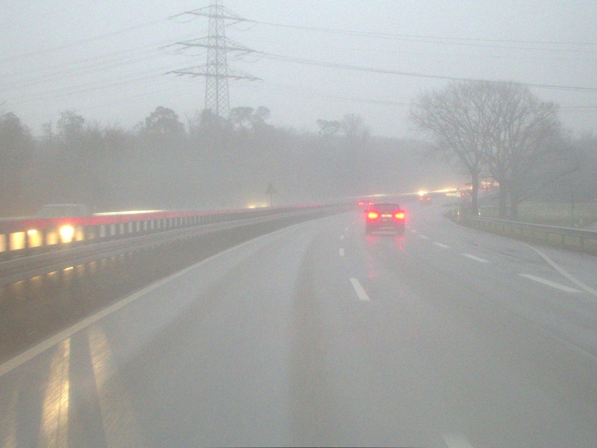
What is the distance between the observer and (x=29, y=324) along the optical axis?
50.2 ft

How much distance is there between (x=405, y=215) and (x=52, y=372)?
50.2 m

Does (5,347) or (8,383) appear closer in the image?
(8,383)

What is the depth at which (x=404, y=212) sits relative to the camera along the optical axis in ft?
201

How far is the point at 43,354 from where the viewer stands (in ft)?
42.2

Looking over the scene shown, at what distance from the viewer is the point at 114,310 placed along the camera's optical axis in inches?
692

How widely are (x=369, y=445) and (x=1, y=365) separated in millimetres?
4524

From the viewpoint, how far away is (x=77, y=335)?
1467cm

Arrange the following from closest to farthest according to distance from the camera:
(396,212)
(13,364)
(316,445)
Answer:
1. (316,445)
2. (13,364)
3. (396,212)

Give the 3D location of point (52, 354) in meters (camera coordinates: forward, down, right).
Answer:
(12.69, 1.28, -2.44)

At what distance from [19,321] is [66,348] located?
6.28 ft

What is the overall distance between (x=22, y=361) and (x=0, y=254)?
511cm

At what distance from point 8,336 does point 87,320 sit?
2.18 m

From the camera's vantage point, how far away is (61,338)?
13.9 meters

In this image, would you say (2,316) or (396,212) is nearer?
(2,316)

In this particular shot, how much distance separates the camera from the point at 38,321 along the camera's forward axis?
50.7ft

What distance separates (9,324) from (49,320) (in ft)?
2.45

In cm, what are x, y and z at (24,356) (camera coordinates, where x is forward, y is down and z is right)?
(1235, 127, -264)

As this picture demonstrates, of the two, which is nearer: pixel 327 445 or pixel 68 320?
pixel 327 445

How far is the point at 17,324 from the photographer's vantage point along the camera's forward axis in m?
15.0

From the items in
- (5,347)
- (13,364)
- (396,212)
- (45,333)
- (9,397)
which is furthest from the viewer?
(396,212)

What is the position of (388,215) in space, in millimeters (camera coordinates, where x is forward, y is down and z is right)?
(61162, -407, 4322)

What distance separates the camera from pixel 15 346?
1316 cm
